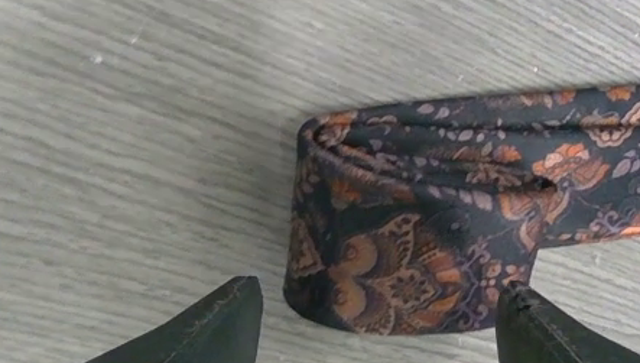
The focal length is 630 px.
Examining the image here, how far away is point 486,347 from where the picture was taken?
0.626 feet

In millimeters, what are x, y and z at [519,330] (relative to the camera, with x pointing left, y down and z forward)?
(-39, 29, 118)

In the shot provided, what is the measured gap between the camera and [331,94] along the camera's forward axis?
166 millimetres

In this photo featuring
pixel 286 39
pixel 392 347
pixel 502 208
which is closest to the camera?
pixel 502 208

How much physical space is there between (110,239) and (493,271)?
0.312 feet

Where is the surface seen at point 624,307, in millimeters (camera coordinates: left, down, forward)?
(-103, 42, 199)

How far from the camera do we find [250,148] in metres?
0.164

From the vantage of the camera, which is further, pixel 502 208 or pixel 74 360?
pixel 74 360

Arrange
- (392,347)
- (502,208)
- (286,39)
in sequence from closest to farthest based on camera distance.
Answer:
(502,208) → (286,39) → (392,347)

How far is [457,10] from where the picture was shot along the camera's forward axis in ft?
0.553

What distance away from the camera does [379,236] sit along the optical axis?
0.140 metres

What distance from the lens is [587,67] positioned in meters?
0.180

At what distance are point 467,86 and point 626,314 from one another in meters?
0.099

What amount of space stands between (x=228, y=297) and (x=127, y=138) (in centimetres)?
5.1

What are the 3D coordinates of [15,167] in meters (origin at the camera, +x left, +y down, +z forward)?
(0.070, -0.003, 0.154)

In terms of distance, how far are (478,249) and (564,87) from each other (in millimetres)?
67

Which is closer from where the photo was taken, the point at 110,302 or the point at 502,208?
the point at 502,208

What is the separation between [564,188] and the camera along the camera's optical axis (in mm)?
175

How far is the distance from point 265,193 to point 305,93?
0.092 ft

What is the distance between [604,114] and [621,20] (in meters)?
0.028

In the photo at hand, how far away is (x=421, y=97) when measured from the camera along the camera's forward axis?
171 millimetres

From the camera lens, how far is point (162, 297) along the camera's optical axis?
16.7cm
